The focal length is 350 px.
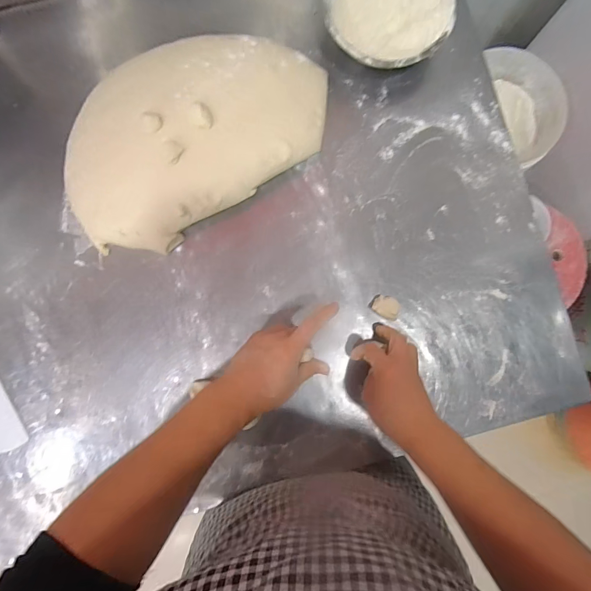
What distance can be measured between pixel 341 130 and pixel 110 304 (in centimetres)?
41.7

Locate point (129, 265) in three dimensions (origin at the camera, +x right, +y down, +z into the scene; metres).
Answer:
(-0.236, -0.042, 0.493)

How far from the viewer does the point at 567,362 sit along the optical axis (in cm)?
48.2

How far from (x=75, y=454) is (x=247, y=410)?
295mm

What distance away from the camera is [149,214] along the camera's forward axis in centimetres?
46.2

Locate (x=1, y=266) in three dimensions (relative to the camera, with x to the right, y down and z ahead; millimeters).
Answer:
(-411, -41, 486)

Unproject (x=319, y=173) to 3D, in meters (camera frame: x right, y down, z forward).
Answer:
(0.035, -0.177, 0.504)

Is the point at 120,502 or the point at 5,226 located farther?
the point at 5,226

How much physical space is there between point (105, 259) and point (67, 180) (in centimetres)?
12.2

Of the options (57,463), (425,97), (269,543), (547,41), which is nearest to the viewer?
(269,543)

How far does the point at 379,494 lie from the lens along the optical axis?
40.7 cm

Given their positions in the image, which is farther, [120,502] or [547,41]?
[547,41]

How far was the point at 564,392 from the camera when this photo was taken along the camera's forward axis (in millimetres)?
486

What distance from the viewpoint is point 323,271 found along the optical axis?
1.620 feet

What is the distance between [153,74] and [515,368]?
0.636 meters

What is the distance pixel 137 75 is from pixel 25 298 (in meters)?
0.342

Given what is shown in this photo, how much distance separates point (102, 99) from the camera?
1.545 feet

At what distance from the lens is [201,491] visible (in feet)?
1.507

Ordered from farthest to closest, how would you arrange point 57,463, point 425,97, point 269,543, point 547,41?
point 547,41 > point 425,97 > point 57,463 > point 269,543

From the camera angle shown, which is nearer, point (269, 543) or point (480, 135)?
point (269, 543)

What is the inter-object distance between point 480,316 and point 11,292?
65.5cm

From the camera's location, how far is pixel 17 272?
488 millimetres

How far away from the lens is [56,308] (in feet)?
1.582
